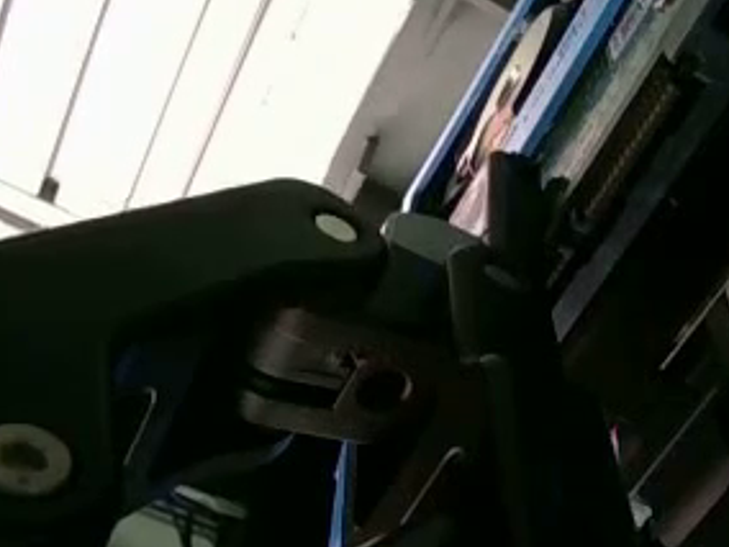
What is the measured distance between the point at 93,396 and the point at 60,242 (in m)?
0.020

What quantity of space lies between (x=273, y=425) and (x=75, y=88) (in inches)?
16.76

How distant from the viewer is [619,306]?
0.421ft

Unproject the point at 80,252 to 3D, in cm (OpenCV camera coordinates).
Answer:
(-2.5, -0.2, 9.5)

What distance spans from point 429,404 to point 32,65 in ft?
1.415

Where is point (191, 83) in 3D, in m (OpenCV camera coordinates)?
(-0.078, -0.087, 0.492)

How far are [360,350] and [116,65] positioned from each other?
0.414 m

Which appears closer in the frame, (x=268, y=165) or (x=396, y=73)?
(x=396, y=73)

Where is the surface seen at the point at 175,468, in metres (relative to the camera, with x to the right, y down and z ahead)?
(-0.018, 0.019, 0.102)

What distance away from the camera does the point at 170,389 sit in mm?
99

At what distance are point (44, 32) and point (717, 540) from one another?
0.445m

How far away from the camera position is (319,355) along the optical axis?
108 mm

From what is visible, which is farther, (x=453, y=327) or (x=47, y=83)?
(x=47, y=83)

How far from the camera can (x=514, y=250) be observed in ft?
0.400

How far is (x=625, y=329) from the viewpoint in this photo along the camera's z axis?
12.9 cm

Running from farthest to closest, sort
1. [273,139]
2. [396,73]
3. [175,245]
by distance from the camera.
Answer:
[273,139]
[396,73]
[175,245]

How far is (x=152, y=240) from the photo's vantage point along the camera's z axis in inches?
3.95

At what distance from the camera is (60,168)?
0.525 meters

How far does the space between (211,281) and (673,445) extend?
2.54 inches

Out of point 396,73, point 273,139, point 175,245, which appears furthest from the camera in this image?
point 273,139

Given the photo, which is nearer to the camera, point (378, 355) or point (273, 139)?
point (378, 355)

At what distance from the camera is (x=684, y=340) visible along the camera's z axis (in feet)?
0.426

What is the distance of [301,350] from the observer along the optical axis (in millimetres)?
107
